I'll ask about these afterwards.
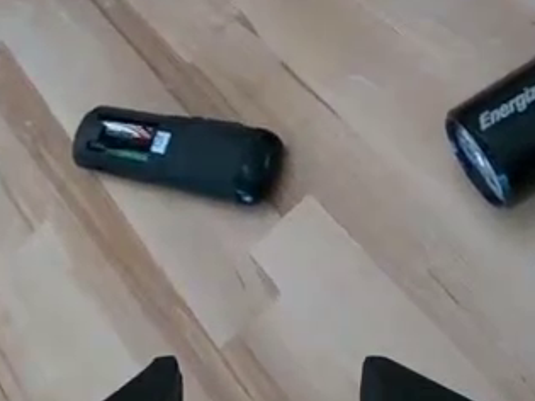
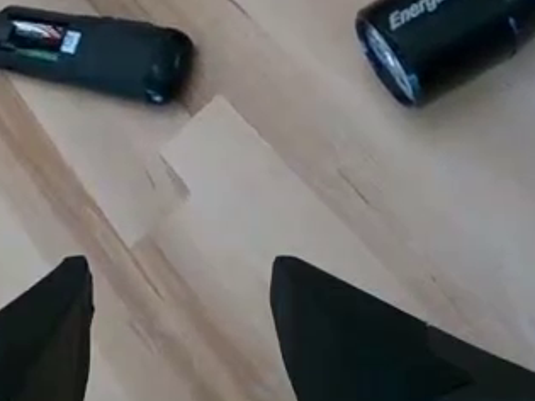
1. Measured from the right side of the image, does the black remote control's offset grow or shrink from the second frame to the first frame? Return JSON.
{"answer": "shrink"}
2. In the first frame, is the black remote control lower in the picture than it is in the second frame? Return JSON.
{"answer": "yes"}
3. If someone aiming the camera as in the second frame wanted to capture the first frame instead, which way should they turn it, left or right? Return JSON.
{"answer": "left"}
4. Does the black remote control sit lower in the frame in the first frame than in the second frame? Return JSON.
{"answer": "yes"}
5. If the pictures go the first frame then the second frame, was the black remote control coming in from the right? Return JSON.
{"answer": "yes"}
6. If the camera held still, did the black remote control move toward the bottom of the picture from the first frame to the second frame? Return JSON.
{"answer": "no"}
